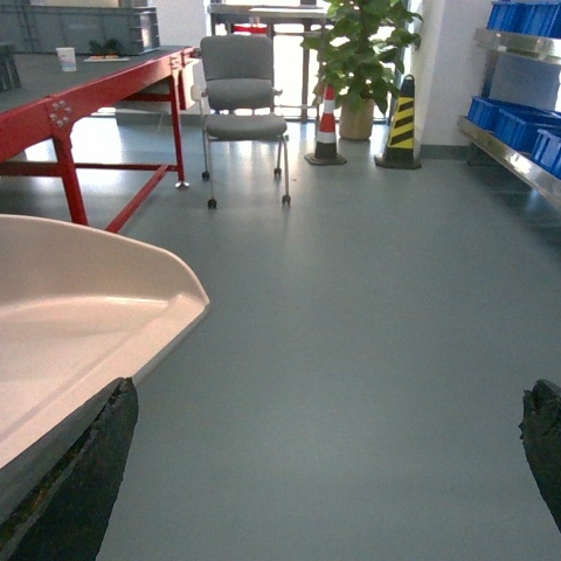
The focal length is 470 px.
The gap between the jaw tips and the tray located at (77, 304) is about 9.2 inches.
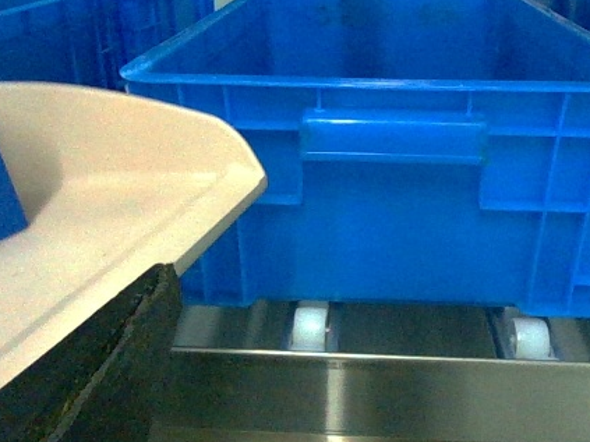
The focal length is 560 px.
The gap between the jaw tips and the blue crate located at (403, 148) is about 8.4 inches.
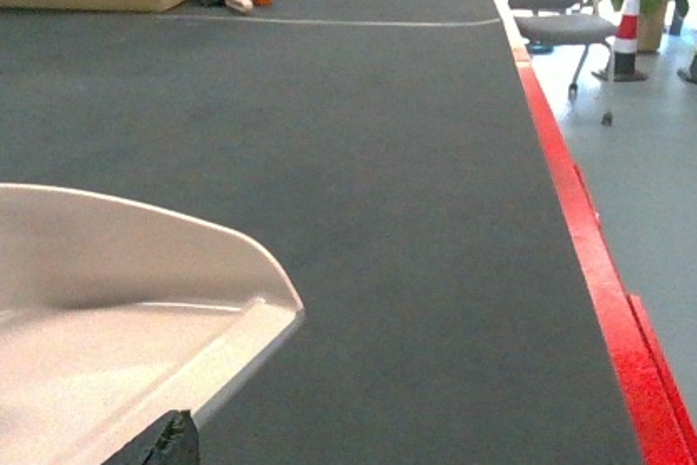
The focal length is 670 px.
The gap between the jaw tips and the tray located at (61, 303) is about 10.3 inches.
